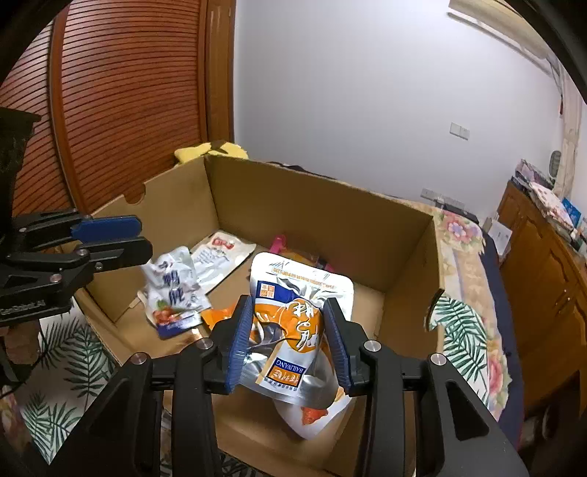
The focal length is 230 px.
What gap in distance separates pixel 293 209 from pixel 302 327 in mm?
182

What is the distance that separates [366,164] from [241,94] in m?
1.298

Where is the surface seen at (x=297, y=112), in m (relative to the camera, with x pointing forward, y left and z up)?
(1.679, -0.089, 1.100)

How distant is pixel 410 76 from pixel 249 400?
190.3cm

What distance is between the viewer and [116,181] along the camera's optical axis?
0.645 metres

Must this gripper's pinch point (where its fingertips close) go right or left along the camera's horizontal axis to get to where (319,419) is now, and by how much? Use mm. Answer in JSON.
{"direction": "right", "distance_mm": 24}

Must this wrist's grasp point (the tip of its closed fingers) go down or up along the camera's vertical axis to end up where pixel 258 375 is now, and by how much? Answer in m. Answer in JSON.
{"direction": "down", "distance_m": 0.029}

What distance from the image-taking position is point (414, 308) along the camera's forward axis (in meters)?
0.151

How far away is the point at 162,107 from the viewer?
2.310 ft

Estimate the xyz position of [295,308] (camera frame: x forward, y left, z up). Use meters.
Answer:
(0.115, -0.005, -0.034)

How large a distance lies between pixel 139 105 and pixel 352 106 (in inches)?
57.97

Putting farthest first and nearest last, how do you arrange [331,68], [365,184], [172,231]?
[365,184]
[331,68]
[172,231]

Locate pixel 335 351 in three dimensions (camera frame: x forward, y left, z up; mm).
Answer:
(84, -20, -44)

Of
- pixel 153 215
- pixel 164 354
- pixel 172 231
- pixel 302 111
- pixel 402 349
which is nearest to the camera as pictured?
pixel 402 349

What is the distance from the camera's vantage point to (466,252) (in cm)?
76.1

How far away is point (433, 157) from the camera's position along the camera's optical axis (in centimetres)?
141.3

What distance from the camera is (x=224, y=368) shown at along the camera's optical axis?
69mm

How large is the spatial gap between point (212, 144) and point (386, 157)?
52.66 inches

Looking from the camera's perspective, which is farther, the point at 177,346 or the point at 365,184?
the point at 365,184

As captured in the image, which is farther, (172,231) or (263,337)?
(172,231)

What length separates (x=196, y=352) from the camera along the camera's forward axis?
0.071m

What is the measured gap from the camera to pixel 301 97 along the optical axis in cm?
158.2

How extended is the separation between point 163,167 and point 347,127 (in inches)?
55.15

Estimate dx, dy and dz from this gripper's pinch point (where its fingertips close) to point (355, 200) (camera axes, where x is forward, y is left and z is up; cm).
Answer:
(9.8, -7.1, 8.2)

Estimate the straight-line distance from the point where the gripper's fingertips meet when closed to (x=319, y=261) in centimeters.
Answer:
16.1

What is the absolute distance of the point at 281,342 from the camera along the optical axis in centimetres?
10.4

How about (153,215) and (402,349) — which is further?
(153,215)
